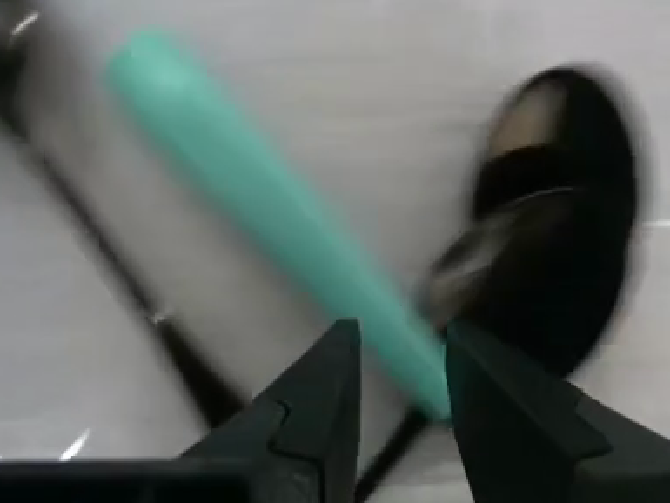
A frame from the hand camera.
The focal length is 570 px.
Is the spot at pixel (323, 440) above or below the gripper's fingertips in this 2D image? Below
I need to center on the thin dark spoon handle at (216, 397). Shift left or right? Left
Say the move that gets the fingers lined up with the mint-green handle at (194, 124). Left: 4.6 centimetres / up: 3.8 centimetres
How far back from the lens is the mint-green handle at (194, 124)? 12.5 centimetres
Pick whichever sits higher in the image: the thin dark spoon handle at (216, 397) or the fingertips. The fingertips
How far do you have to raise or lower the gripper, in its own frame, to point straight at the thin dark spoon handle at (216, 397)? Down: 2.3 centimetres
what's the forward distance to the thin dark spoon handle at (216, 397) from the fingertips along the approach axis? 1.4 centimetres
